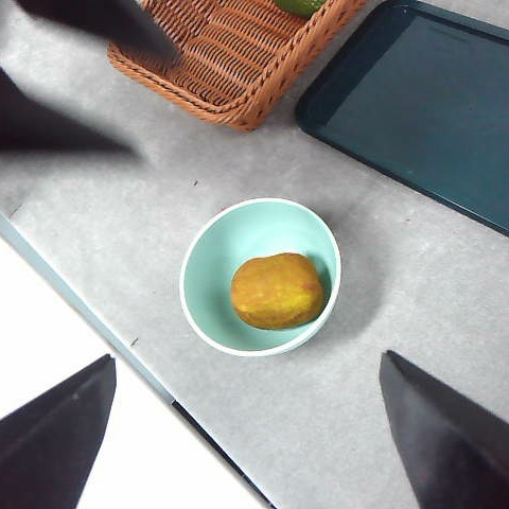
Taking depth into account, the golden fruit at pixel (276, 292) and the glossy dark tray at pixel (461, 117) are 21 centimeters apart.
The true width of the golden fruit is 7 centimeters.
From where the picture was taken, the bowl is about 38 centimeters away.
